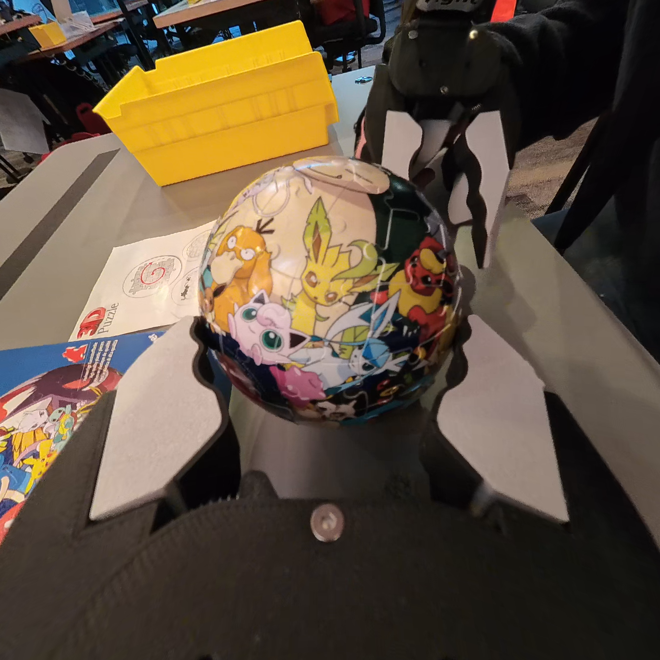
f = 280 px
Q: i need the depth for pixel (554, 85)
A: Around 0.232 metres.
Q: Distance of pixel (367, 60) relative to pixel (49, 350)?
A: About 4.020 metres apart.
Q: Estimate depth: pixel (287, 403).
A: 0.106 metres from the camera.
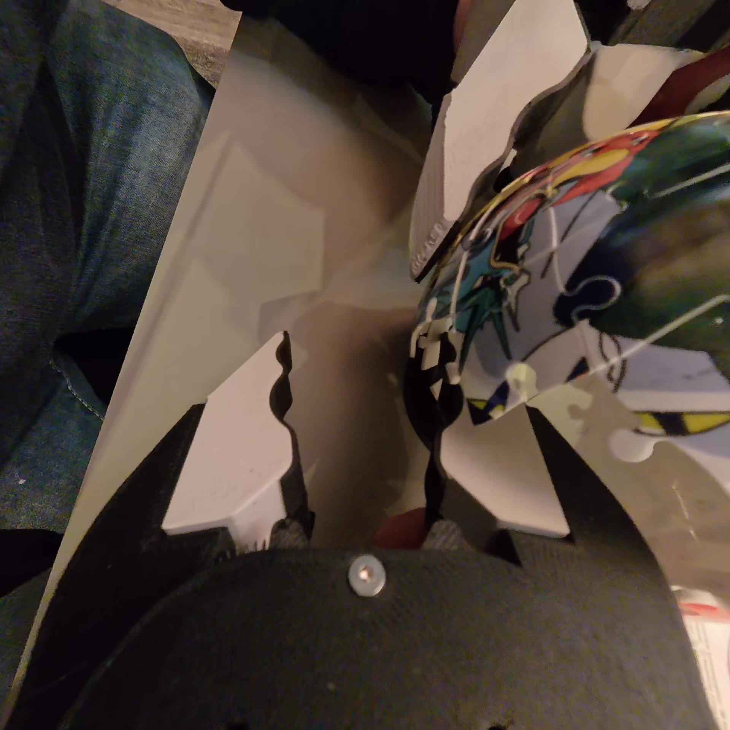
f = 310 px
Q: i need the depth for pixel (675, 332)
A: Around 0.047 metres.
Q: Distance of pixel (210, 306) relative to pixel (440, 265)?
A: About 0.119 metres apart.
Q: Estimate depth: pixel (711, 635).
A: 0.150 metres from the camera.
